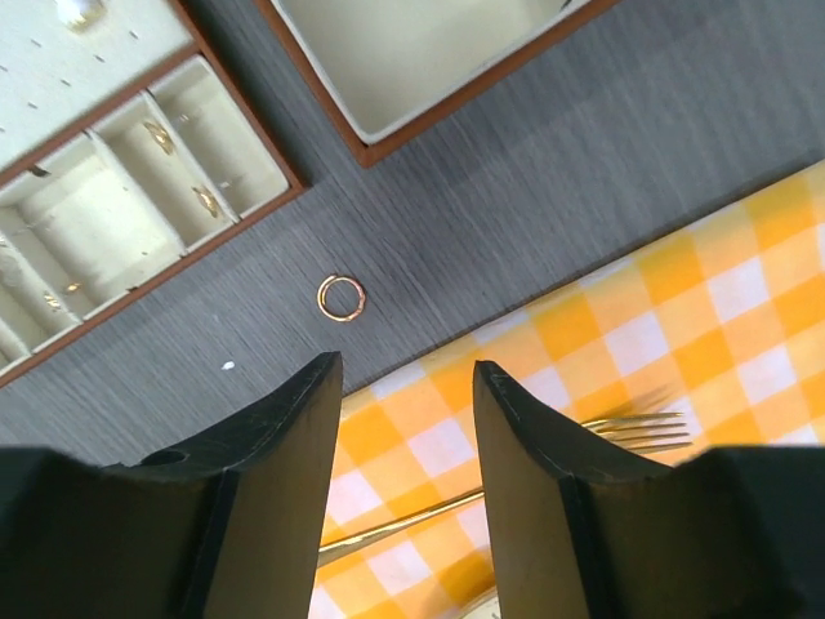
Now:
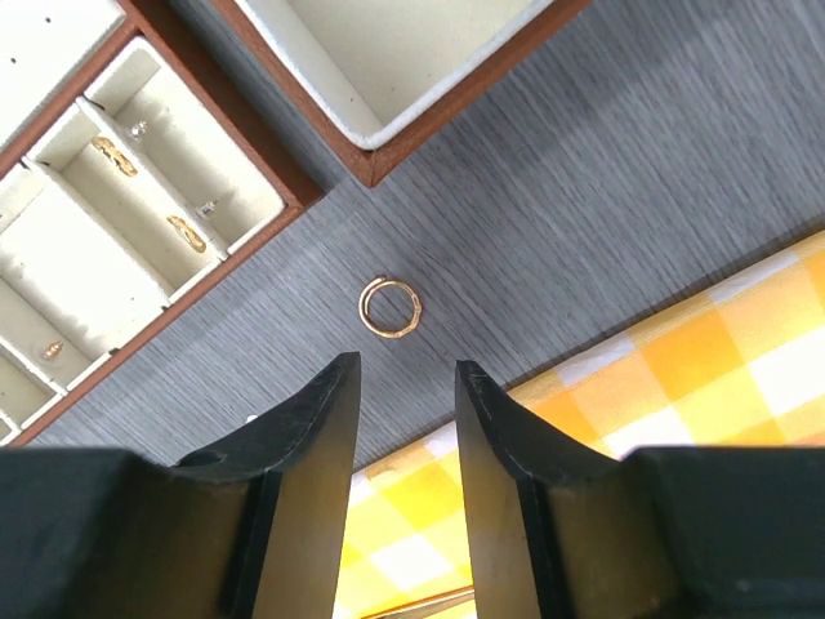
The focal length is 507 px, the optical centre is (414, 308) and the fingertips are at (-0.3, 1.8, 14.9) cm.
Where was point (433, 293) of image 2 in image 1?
[385, 268]
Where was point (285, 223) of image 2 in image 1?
[287, 199]
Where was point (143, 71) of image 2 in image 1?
[192, 79]
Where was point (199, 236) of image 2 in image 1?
[217, 203]
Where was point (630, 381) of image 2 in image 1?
[526, 343]
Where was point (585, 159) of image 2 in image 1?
[499, 181]
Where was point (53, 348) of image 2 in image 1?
[72, 287]
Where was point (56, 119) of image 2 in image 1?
[121, 103]
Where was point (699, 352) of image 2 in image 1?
[571, 325]
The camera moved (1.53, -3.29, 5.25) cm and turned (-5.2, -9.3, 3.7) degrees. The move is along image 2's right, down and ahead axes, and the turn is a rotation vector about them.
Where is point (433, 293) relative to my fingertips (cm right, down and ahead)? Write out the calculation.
In image 1: (385, 268)
Lens distortion: small
Without the rotation = (385, 268) rotated by (5.2, 9.3, -3.7) degrees = (464, 220)
Parallax in y = 220 - 293 = -73 px
Pixels from centre = 220 - 308 = -88 px
Depth = (focal length × move down - pixels from centre × move ahead) / parallax = (507 × (-3.29) - (-88) × 5.25) / (-73) = (-1668.03 - (-462)) / (-73) = -1206.03 / (-73) = 16.5 cm
Right of the camera = (x - centre x) × depth / focal length = (433 - 414) × 16.5 / 507 = 0.6 cm
Down from the camera = (y - centre y) × depth / focal length = (293 - 308) × 16.5 / 507 = -0.5 cm
Offset = (right, down, depth) - fingertips = (0.6, -0.5, 16.5) - (-0.3, 1.8, 14.9) = (0.9, -2.3, 1.6) cm
Would the fingertips close on that exact spot? no
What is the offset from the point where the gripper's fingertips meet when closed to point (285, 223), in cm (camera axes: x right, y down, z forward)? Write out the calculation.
In image 1: (287, 199)
Lens distortion: small
Without the rotation = (287, 199) rotated by (5.2, 9.3, -3.7) degrees = (362, 159)
Parallax in x = 362 - 285 = 77 px
Pixels from centre = 362 - 414 = -52 px
Depth = (focal length × move right - pixels from centre × move ahead) / parallax = (507 × 1.53 - (-52) × 5.25) / 77 = (775.71 - (-273)) / 77 = 1048.71 / 77 = 13.6 cm
Right of the camera = (x - centre x) × depth / focal length = (285 - 414) × 13.6 / 507 = -3.5 cm
Down from the camera = (y - centre y) × depth / focal length = (223 - 308) × 13.6 / 507 = -2.3 cm
Offset = (right, down, depth) - fingertips = (-3.5, -2.3, 13.6) - (-0.3, 1.8, 14.9) = (-3.2, -4.1, -1.3) cm
Would the fingertips close on that exact spot? no
